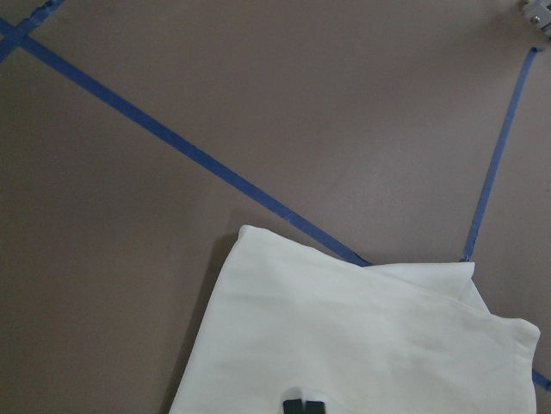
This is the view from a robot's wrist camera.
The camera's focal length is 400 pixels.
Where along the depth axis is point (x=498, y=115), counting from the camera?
16.6 inches
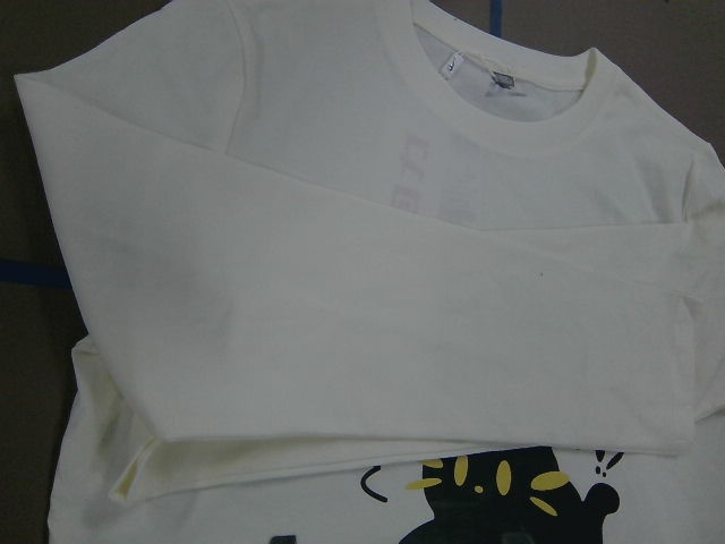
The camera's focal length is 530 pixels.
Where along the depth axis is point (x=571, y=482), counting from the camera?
13.5 inches
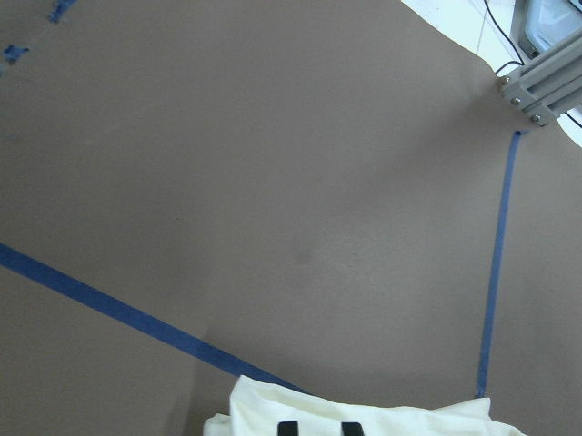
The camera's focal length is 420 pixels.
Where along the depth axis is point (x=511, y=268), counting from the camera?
15.5 inches
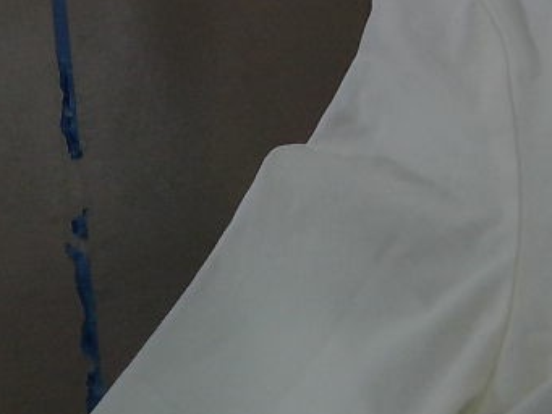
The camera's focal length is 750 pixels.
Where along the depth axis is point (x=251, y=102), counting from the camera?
13.7 inches
